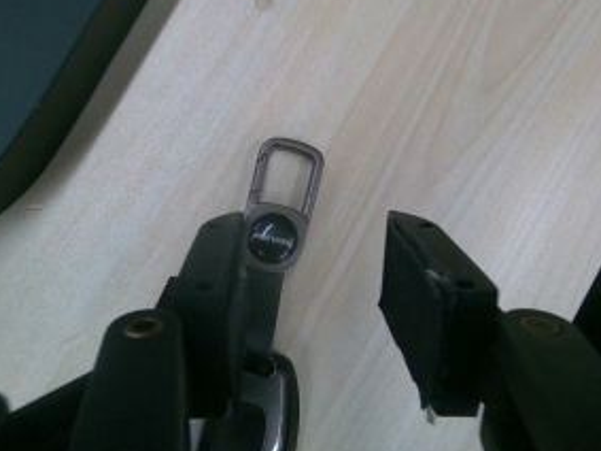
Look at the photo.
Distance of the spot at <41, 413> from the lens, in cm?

Around 5.8 cm.

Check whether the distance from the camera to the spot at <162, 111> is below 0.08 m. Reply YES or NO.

NO.

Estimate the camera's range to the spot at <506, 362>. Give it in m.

It's roughly 0.067 m from the lens.

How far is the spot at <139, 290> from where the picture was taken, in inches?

5.7 in.

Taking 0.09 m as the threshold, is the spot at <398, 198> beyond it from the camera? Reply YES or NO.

YES.

